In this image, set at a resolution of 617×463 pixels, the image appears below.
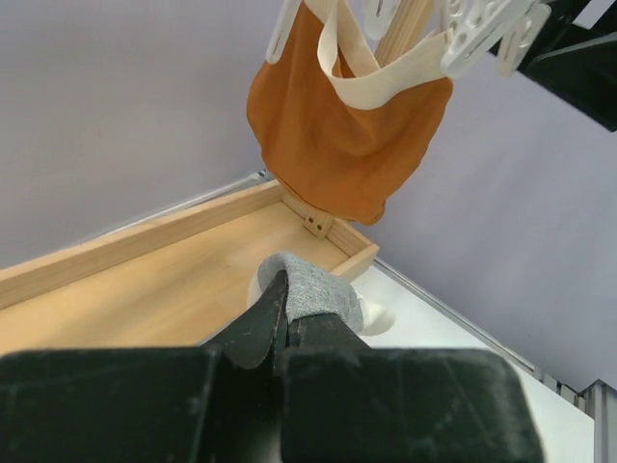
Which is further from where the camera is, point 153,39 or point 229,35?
point 229,35

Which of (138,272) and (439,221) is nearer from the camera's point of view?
(138,272)

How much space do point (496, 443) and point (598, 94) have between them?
30.5 centimetres

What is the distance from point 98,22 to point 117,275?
30.4cm

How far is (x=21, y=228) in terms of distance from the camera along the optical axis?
454 millimetres

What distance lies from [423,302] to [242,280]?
12.55 inches

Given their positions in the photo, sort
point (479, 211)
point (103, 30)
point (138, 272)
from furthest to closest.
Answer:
point (479, 211) > point (138, 272) > point (103, 30)

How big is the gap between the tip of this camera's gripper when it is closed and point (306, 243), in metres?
0.53

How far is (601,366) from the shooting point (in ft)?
2.01

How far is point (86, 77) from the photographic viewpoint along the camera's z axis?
41.8 centimetres

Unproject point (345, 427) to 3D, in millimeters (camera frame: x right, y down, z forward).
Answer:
(3, 15, 30)

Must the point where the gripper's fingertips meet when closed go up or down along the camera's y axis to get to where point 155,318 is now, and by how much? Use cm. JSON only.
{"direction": "down", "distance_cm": 8.8}

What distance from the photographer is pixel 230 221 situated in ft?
2.17

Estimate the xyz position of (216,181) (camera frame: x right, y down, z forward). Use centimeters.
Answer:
(-18.0, -10.5, 71.7)

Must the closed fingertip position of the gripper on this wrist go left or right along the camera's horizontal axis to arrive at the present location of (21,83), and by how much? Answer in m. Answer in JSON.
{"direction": "left", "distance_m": 0.283}

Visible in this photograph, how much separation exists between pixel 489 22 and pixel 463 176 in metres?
0.42

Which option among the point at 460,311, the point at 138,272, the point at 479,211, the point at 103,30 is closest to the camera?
the point at 103,30

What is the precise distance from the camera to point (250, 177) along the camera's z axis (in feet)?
2.61

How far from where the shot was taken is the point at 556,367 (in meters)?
0.65

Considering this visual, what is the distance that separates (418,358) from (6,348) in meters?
0.51

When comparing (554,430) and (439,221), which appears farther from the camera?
(439,221)

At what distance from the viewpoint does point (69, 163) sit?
45.8cm

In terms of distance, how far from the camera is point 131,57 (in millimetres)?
447

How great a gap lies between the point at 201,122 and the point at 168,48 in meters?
0.13

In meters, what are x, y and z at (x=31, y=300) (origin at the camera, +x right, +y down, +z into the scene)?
(-0.334, 0.076, 0.445)

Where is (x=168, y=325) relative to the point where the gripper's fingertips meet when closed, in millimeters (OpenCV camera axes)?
(-176, 96, 327)

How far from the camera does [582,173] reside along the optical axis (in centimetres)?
52.8
